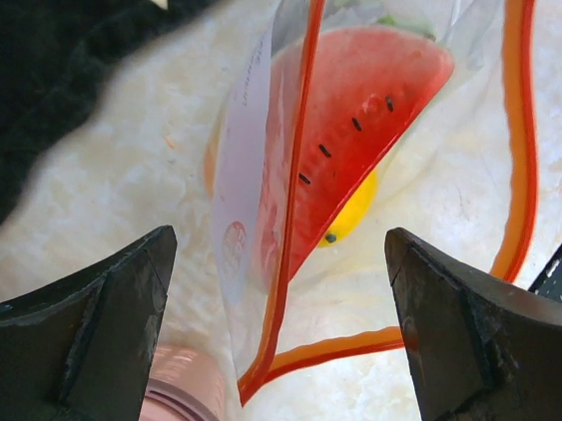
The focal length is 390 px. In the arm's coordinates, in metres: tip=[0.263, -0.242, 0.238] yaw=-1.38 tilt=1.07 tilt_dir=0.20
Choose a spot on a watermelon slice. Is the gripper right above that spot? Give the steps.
Watermelon slice: pixel (378, 75)
Going straight down, the gripper lands at: (286, 254)
Error right in the picture ≈ 0.045 m
Error up in the picture ≈ 0.076 m
Picture right, in the arm's axes = (cos(yaw), sin(yaw)) = (cos(-1.38), sin(-1.38)) = (0.190, -0.982)
Picture up, in the arm's axes = (-sin(yaw), cos(yaw)) = (0.982, 0.190)
Move = error right × picture right + error up × picture up = 0.045 × (0.190, -0.982) + 0.076 × (0.982, 0.190) = (0.083, -0.030) m
New position = tip + move = (0.263, -0.242) + (0.083, -0.030) = (0.346, -0.272) m
Distance to move = √(0.083² + (-0.030)²) = 0.088 m
Lined up (within 0.02 m)? 0.088 ≥ 0.02, so no
